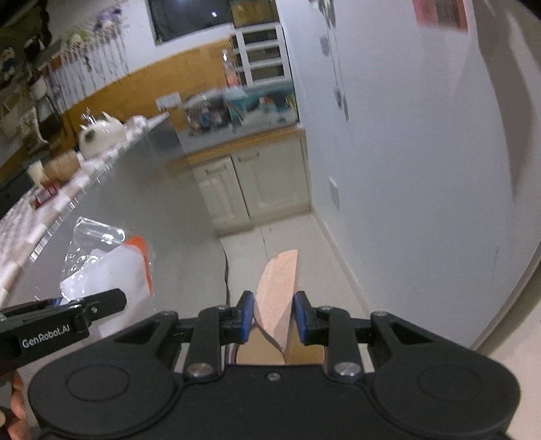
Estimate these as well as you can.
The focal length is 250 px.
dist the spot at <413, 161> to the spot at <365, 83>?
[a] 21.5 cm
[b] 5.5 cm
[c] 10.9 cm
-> [a] 21.5 cm
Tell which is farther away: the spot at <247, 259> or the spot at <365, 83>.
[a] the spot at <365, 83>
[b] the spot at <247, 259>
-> [b] the spot at <247, 259>
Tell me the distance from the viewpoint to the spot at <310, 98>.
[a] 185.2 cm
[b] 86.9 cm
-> [b] 86.9 cm
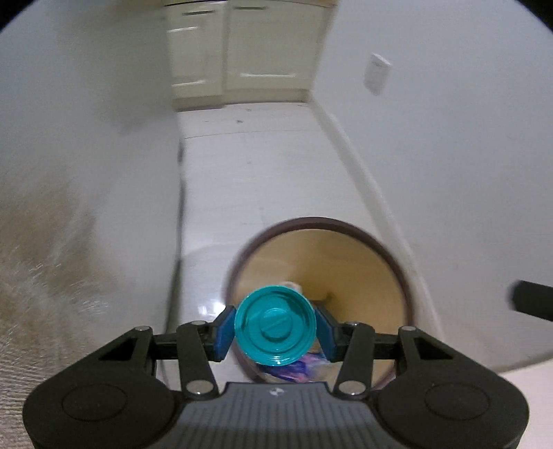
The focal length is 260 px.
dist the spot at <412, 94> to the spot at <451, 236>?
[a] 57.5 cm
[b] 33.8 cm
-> [b] 33.8 cm
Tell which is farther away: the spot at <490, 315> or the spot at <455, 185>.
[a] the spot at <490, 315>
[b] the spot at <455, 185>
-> [b] the spot at <455, 185>
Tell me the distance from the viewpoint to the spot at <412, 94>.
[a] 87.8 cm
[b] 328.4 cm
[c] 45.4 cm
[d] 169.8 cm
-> [c] 45.4 cm
